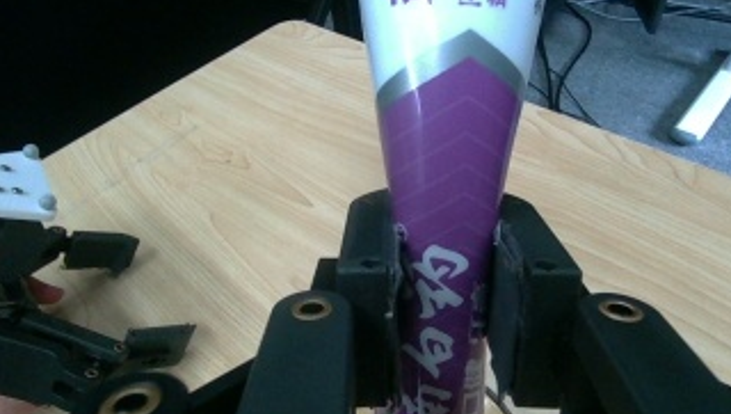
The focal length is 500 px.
> Checking: how far is the spot at pixel (106, 190) from my camera right now? Reply in plain English.
The z-distance from the camera to the spot at pixel (106, 190) is 40.8 centimetres.
> Checking: how far is the single toothpaste tube @ (448, 129) from my camera right now? Reply in plain English.
The z-distance from the camera to the single toothpaste tube @ (448, 129) is 7.9 centimetres.
> Checking: how far is the spot at pixel (656, 88) from my camera right now? Reply in plain English.
The z-distance from the camera to the spot at pixel (656, 88) is 140.5 centimetres.
> Checking: how far is the spot at pixel (348, 92) from my camera right now? Reply in plain English.
The z-distance from the camera to the spot at pixel (348, 92) is 46.8 centimetres.
> Checking: how far is the spot at pixel (174, 145) from my camera right now? Reply in plain English.
The z-distance from the camera to the spot at pixel (174, 145) is 44.1 centimetres.
> Checking: how far is the spot at pixel (163, 197) from my camera right now? Reply in plain English.
The z-distance from the camera to the spot at pixel (163, 197) is 39.5 centimetres.
> Can you tell if the spot at pixel (665, 353) is more than 4 centimetres away from the camera? Answer yes or no.
Yes
